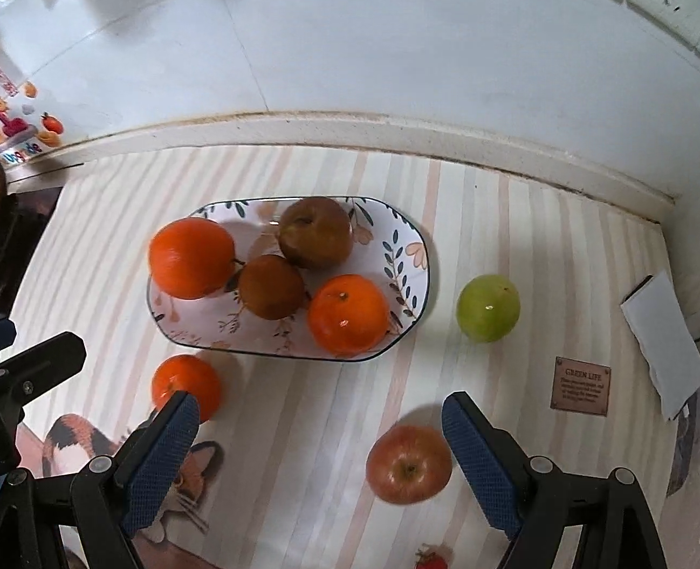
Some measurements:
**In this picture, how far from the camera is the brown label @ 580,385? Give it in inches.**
About 9.8 inches

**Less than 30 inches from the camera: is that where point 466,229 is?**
Yes

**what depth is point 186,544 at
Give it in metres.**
About 0.219 metres

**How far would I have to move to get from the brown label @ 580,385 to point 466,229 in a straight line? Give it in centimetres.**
About 19.3 centimetres

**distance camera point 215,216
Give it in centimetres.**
About 33.4 centimetres

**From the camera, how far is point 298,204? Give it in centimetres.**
About 27.8 centimetres

